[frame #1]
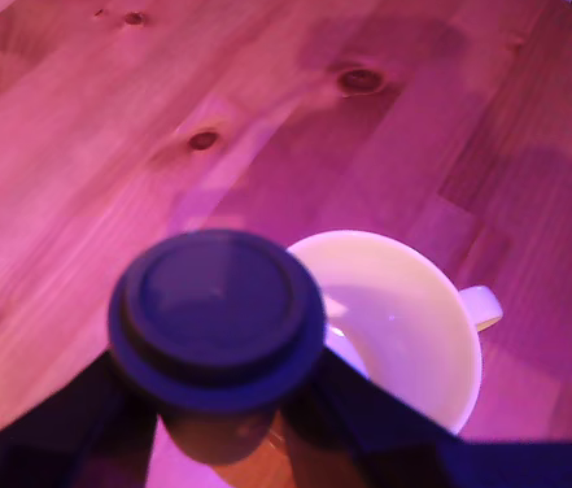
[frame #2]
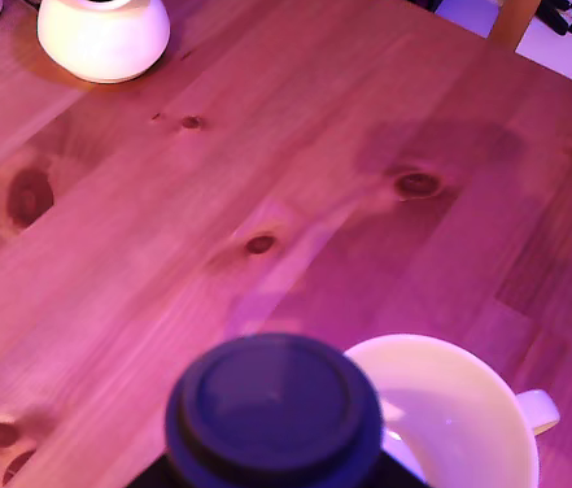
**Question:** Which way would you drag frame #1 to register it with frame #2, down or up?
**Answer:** down

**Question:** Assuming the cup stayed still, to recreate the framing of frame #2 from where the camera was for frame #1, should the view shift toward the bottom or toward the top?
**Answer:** toward the top

